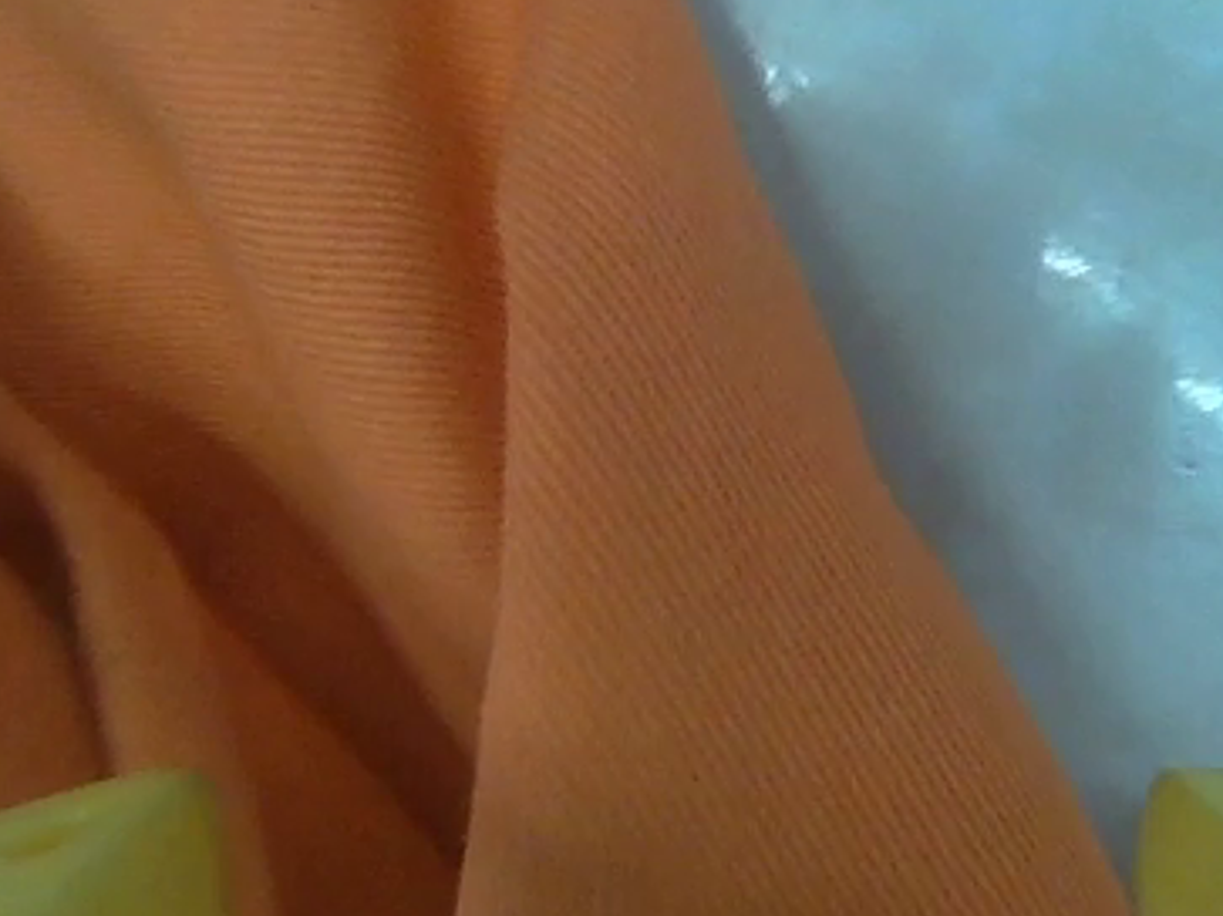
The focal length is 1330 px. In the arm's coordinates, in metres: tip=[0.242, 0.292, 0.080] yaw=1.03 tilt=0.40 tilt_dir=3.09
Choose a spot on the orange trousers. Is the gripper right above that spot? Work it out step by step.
Orange trousers: pixel (207, 308)
Where the gripper would land: (711, 766)
Gap right in the image ≈ -0.064 m
Gap up in the image ≈ 0.033 m
Image right, in the arm's axes = (cos(yaw), sin(yaw)) = (cos(1.03), sin(1.03)) = (0.515, 0.857)
Image up, in the arm's axes = (-sin(yaw), cos(yaw)) = (-0.857, 0.515)
Move = gap right * image right + gap up * image up = -0.064 * (0.515, 0.857) + 0.033 * (-0.857, 0.515) = (-0.061, -0.038) m
Target = tip + move = (0.242, 0.292) + (-0.061, -0.038) = (0.181, 0.254) m
Distance to move = sqrt((-0.061)^2 + (-0.038)^2) = 0.072 m
Lined up (within 0.02 m)? 0.072 >= 0.02, so no
